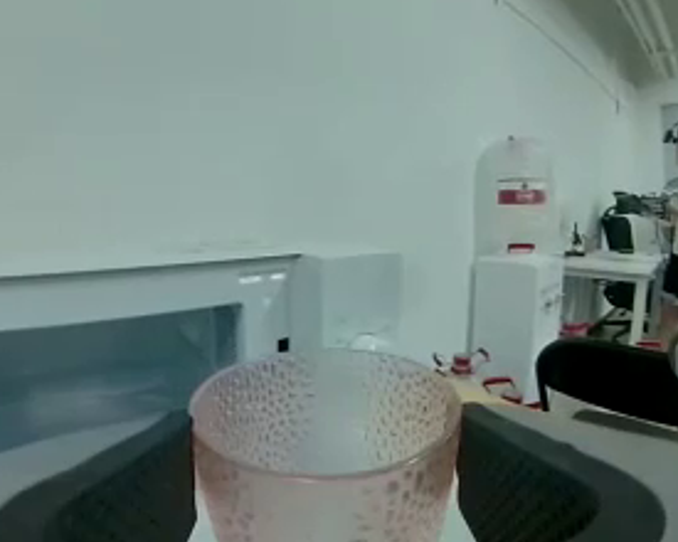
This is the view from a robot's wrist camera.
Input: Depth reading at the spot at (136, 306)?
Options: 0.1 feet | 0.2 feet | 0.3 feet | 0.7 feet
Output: 0.7 feet
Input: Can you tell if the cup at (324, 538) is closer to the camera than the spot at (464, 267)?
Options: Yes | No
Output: Yes
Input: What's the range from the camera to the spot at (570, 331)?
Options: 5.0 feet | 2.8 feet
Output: 5.0 feet
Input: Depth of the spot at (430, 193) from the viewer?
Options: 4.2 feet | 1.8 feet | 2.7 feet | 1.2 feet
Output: 4.2 feet
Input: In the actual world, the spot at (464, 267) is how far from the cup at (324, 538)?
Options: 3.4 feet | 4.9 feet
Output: 4.9 feet
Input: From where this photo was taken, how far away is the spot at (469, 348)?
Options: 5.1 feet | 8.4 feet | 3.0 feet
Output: 5.1 feet
